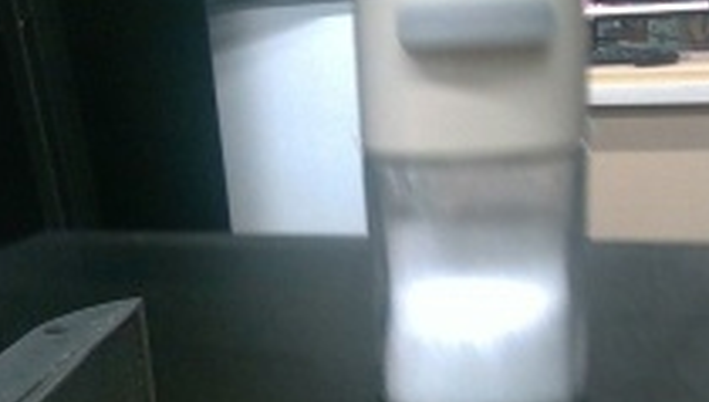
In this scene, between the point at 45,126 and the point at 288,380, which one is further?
the point at 45,126

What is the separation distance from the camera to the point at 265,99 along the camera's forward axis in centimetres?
177.5

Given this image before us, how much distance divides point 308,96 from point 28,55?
57.0 cm

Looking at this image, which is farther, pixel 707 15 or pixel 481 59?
pixel 707 15

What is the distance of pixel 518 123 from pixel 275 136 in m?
1.635

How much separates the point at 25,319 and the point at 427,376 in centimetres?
19.6

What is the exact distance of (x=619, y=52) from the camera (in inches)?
65.23

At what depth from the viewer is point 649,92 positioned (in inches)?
58.28

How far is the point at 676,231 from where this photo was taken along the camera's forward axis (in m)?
1.538

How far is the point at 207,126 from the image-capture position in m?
1.700

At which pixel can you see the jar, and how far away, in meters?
(477, 177), 0.172 meters

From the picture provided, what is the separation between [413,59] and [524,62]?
0.026m

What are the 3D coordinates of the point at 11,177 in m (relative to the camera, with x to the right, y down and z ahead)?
(-0.746, -0.047, 1.709)

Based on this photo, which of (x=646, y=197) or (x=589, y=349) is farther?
(x=646, y=197)

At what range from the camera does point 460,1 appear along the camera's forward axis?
0.168 metres

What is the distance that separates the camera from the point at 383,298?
0.191 m

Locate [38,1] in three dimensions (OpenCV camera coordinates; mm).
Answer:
(-623, -393, 1584)

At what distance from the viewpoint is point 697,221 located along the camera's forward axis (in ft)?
4.960
